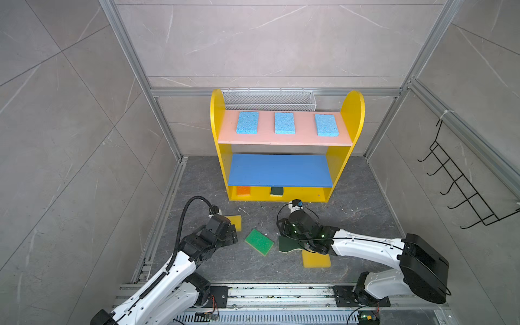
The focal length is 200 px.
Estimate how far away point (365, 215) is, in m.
0.977
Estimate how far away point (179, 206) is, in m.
1.011
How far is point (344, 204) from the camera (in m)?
1.020
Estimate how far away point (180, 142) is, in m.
1.187
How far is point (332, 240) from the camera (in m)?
0.584
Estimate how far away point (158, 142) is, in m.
1.056
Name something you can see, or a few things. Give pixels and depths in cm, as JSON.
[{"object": "orange yellow sponge", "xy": [242, 190], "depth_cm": 104.3}, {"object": "right dark green wavy sponge", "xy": [275, 190], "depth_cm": 102.9}, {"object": "yellow shelf with coloured boards", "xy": [303, 153], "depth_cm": 126.5}, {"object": "aluminium rail base", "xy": [312, 303], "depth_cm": 74.5}]
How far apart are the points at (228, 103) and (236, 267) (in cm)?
77.0
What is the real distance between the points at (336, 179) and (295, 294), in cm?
49.6
